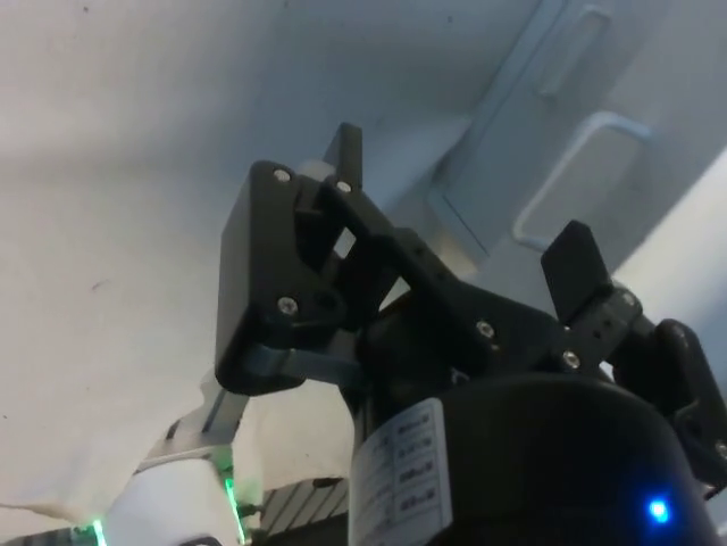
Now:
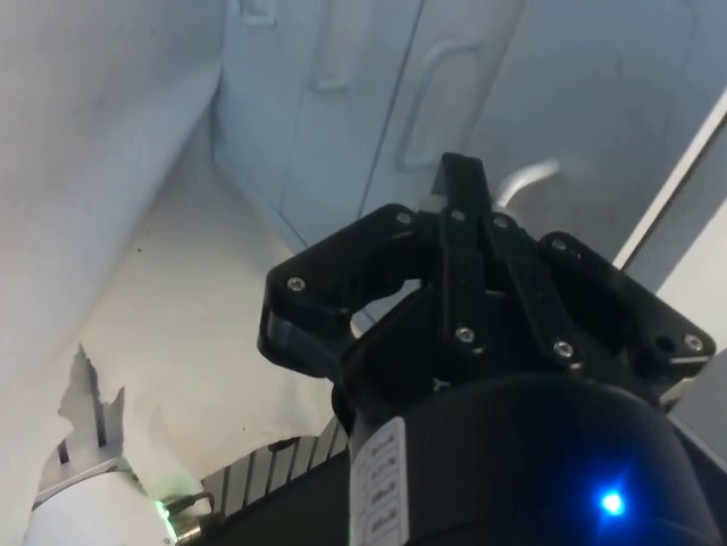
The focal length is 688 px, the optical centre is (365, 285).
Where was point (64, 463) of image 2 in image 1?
[168, 439]
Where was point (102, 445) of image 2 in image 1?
[205, 431]
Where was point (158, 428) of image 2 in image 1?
[257, 429]
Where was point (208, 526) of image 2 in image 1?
[255, 540]
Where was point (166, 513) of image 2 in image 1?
[236, 514]
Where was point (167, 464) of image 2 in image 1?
[253, 466]
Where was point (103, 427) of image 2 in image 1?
[214, 415]
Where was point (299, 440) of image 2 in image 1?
[337, 484]
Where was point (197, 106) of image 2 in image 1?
[443, 149]
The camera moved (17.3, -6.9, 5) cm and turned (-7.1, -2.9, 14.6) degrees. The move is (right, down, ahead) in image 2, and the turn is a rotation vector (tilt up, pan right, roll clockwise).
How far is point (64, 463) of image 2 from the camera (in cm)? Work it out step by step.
Match in image 1: (168, 439)
Lens distortion: small
With the camera's turn undone = (168, 439) rotated by (7.1, 2.9, -14.6) degrees = (242, 390)
Parallax in x = 242 - 64 = 178 px
Pixels from centre = 242 - 365 = -123 px
Depth = (focal length · move right - pixels from centre · move ahead) / parallax = (688 · 17.3 - (-123) · 5) / 178 = (11902.4 - (-615)) / 178 = 12517.4 / 178 = 70.3 cm
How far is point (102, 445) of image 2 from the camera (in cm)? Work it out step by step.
Match in image 1: (205, 431)
Lens distortion: small
With the camera's turn undone = (205, 431) rotated by (7.1, 2.9, -14.6) degrees = (274, 374)
Parallax in x = 274 - 102 = 172 px
Pixels from centre = 274 - 365 = -91 px
Depth = (focal length · move right - pixels from centre · move ahead) / parallax = (688 · 17.3 - (-91) · 5) / 172 = (11902.4 - (-455)) / 172 = 12357.4 / 172 = 71.8 cm
